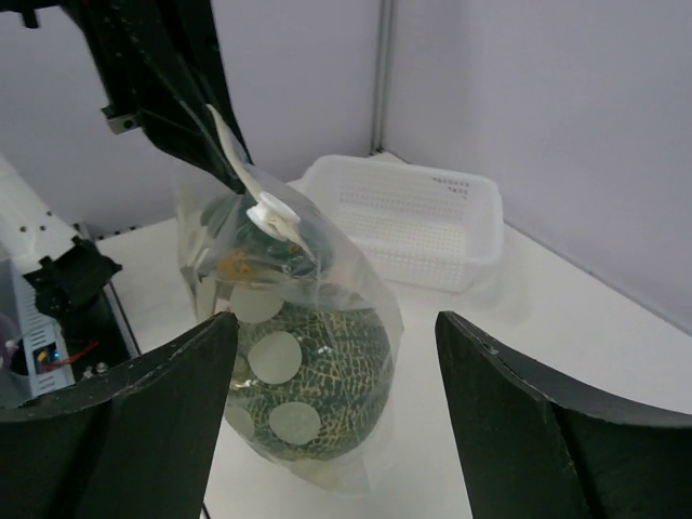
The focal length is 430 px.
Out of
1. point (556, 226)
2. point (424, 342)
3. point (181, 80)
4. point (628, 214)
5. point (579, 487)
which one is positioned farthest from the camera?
point (556, 226)

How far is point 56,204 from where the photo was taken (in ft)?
2.539

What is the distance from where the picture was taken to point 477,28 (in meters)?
0.783

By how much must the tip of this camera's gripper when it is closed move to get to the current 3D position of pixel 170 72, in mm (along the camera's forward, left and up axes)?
(74, 90, 121)

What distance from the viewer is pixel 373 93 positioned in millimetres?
1062

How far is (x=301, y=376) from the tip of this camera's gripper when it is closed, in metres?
0.078

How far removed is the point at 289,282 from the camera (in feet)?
0.635

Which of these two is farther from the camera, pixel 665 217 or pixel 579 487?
pixel 665 217

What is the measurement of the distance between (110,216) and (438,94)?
2.399 ft

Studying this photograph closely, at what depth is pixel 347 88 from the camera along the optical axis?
1010mm

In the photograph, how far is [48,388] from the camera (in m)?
0.544

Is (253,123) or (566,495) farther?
(253,123)

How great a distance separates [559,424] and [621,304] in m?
0.758

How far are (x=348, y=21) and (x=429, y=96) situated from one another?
240 mm

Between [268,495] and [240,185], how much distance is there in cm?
36.8

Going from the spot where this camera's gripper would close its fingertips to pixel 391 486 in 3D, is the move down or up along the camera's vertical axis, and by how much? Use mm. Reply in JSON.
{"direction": "down", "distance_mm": 227}

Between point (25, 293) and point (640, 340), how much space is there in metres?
0.967

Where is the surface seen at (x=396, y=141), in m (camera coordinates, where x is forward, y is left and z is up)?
(1.090, -0.130, 0.314)

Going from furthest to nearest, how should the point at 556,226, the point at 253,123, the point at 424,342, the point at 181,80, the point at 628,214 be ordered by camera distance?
the point at 253,123 → the point at 556,226 → the point at 628,214 → the point at 424,342 → the point at 181,80

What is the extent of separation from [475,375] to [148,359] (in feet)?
0.264

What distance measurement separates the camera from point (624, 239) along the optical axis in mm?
700

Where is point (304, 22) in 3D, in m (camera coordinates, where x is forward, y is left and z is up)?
(0.859, 0.085, 0.492)

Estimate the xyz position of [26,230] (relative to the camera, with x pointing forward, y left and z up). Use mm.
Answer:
(484, 369, 37)

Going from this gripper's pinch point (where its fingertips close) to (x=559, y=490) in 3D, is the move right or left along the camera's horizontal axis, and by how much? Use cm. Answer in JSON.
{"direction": "right", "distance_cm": 3.7}

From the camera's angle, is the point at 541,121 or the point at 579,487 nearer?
the point at 579,487

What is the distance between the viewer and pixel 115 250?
767mm

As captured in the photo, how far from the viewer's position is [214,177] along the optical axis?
27.6 cm
